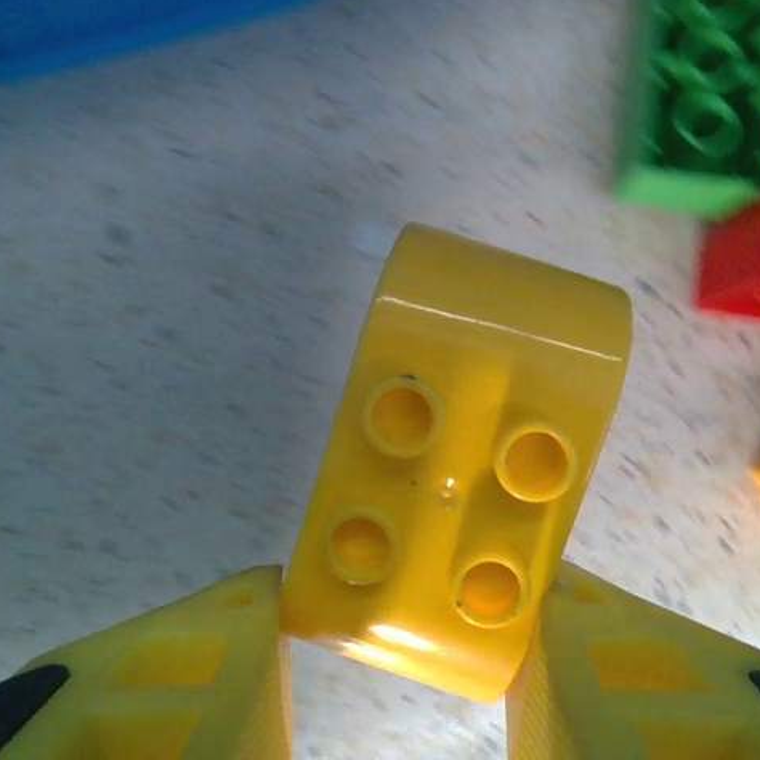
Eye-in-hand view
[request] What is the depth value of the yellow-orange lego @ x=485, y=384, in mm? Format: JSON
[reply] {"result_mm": 81}
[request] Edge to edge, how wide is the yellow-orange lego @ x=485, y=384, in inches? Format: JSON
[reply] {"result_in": 1.3}
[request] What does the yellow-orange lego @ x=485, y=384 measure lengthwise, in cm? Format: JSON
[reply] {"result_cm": 5.9}
